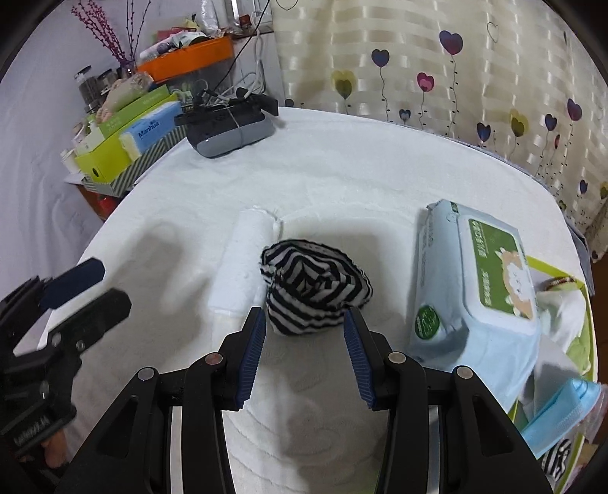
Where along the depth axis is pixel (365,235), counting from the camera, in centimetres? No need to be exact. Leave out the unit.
22
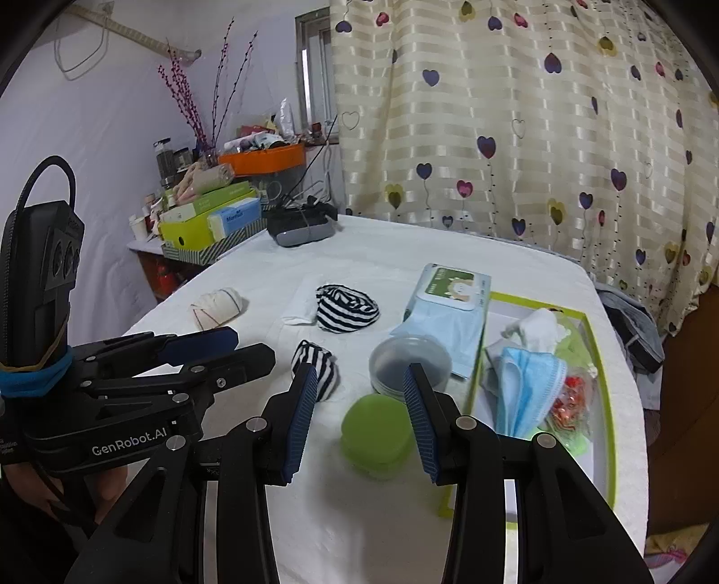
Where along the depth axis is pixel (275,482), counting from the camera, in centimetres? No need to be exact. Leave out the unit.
6
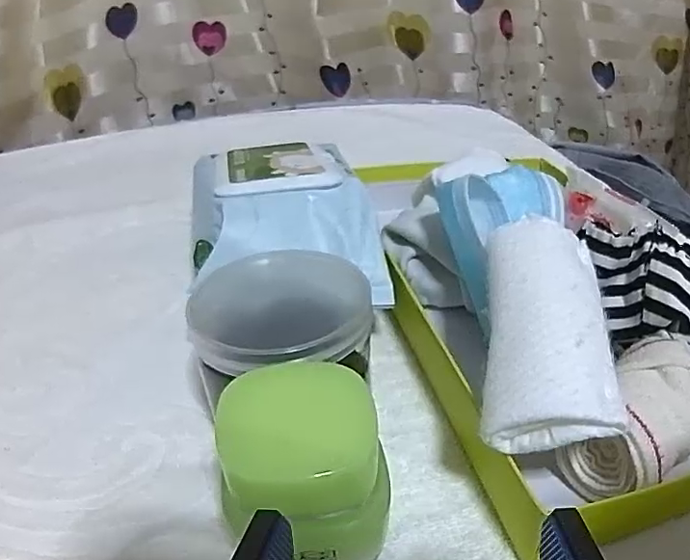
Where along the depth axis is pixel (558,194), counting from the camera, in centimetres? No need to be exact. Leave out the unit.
26
